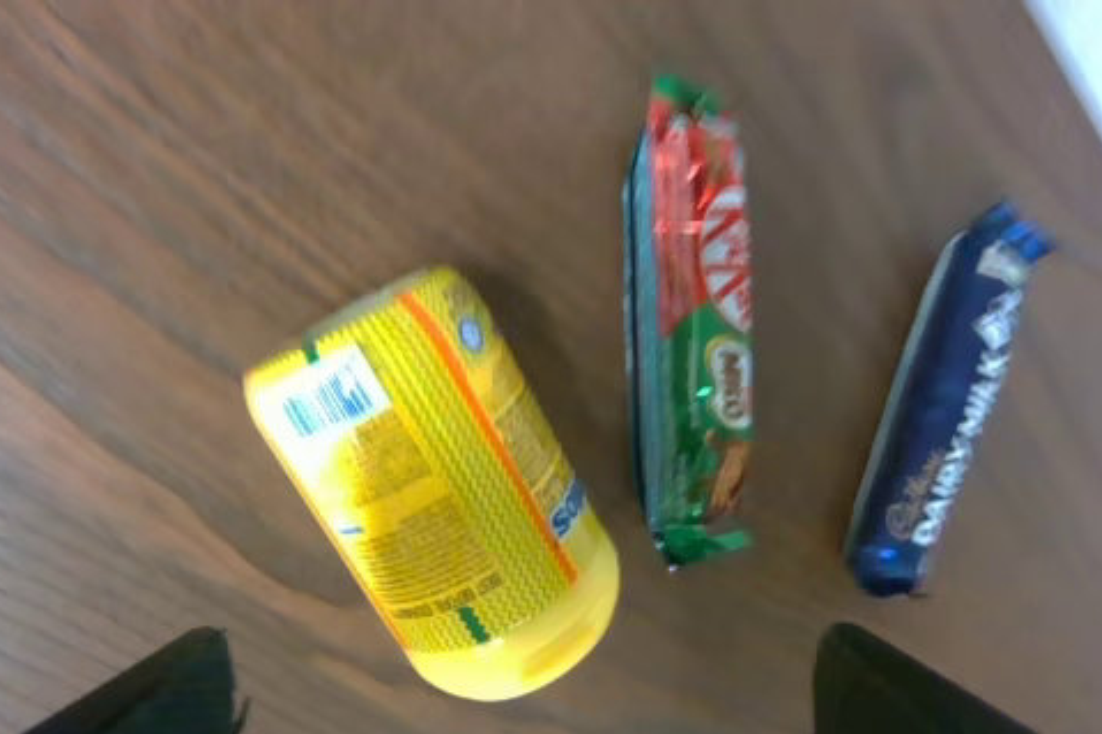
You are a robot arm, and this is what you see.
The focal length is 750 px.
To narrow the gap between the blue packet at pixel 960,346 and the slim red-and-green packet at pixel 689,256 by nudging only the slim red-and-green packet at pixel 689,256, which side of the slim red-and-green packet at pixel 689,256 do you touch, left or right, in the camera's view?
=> Left.
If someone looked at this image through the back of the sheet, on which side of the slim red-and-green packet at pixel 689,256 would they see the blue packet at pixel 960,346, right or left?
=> Left.
